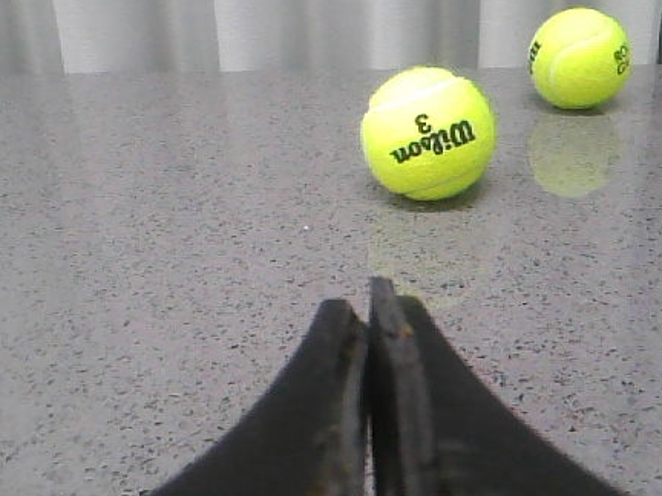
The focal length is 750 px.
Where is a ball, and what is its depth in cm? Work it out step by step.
Position in the image: (428, 123)
Edge pixels: (404, 195), (451, 73)
Apparent span = √((451 - 404)² + (195 - 73)²) = 131 px
Real span ≈ 6.8 cm
Depth = focal length · real span / apparent span = 750 · 6.8 / 131 = 38.9 cm
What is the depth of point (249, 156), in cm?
49.2
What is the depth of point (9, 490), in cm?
22.8
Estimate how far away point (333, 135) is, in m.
0.53
